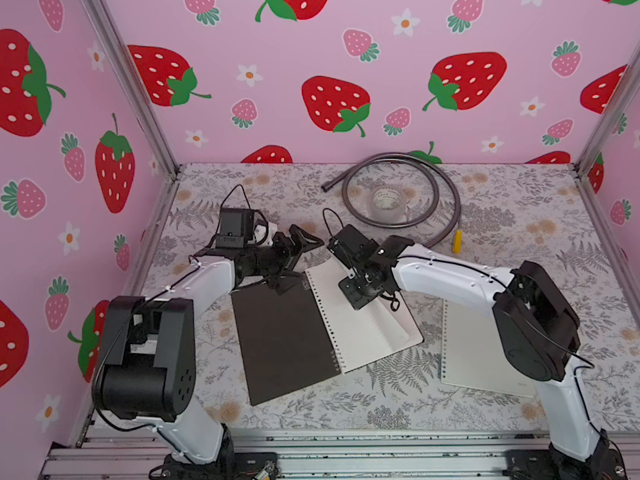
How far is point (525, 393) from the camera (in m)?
0.838
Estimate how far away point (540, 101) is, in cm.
111.6
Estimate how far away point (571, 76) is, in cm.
106.3
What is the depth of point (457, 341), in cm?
90.1
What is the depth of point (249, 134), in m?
1.185
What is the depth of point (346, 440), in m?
0.820
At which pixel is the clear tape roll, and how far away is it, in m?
(386, 202), 1.157 m
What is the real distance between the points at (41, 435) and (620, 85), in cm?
142.9
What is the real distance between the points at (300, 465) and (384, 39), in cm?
88.8
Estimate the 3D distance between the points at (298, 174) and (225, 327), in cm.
47.5
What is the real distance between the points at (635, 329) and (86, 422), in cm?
115.3
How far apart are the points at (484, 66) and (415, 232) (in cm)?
43.8
